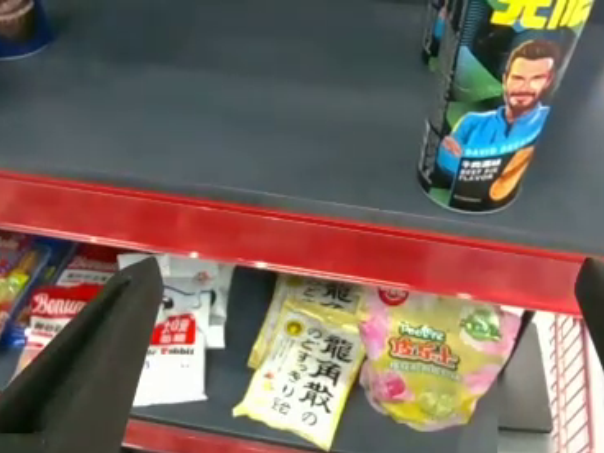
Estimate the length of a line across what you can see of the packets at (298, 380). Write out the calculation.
True size ≈ 16.0 cm
Endpoints: (281, 428), (322, 319)
Size in pixels = √((322 - 281)² + (428 - 319)²) = 116 px
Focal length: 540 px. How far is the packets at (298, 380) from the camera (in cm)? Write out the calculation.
Distance = focal length × true size / size in pixels = 540 × 16.0 / 116 = 74.5 cm
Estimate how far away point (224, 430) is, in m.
0.687
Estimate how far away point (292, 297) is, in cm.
77.5
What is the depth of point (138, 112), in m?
0.392
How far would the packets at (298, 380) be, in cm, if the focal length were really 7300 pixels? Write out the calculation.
Distance = focal length × true size / size in pixels = 7300 × 16.0 / 116 = 1006.9 cm
